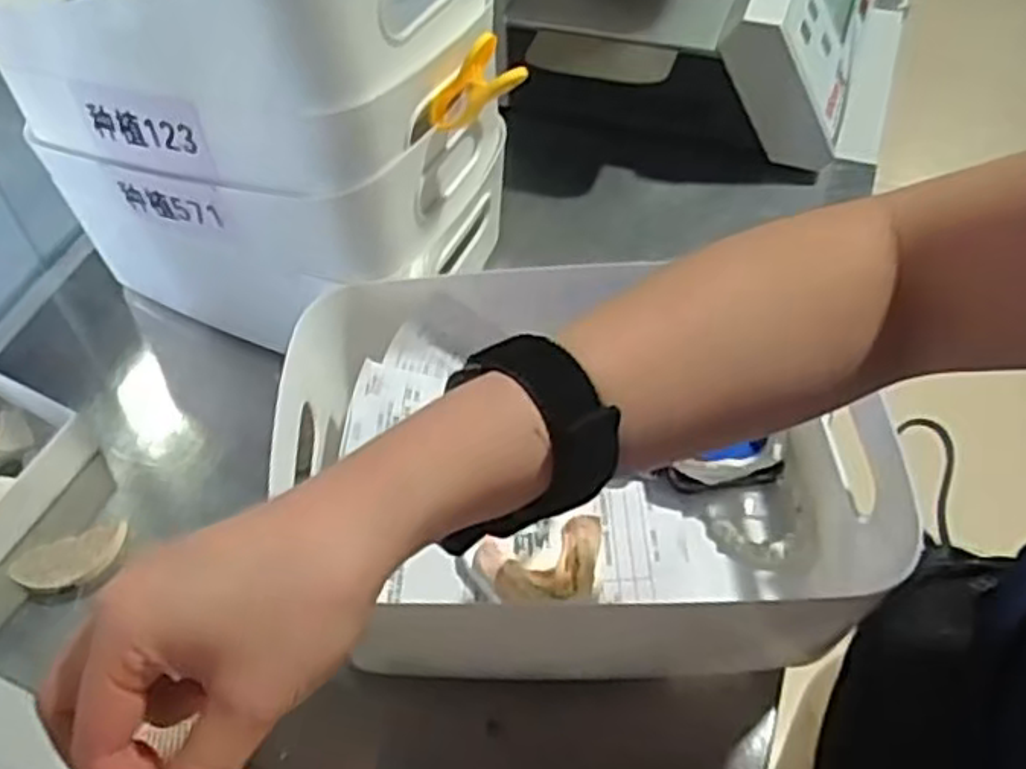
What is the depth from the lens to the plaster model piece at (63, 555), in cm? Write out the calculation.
Opposite edges: (9, 575), (127, 536)
Actual size across the view: about 7.7 cm
Size in pixels = sqrt((127 - 9)^2 + (575 - 536)^2) = 124 px
Focal length: about 900 px
Distance from the camera = focal length * actual size / size in pixels = 900 * 7.7 / 124 = 55.9 cm
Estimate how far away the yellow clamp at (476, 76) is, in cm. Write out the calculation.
Opposite edges: (425, 116), (497, 48)
Actual size across the view: about 5.7 cm
Size in pixels = sqrt((497 - 425)^2 + (116 - 48)^2) = 99 px
Distance from the camera = focal length * actual size / size in pixels = 900 * 5.7 / 99 = 51.8 cm
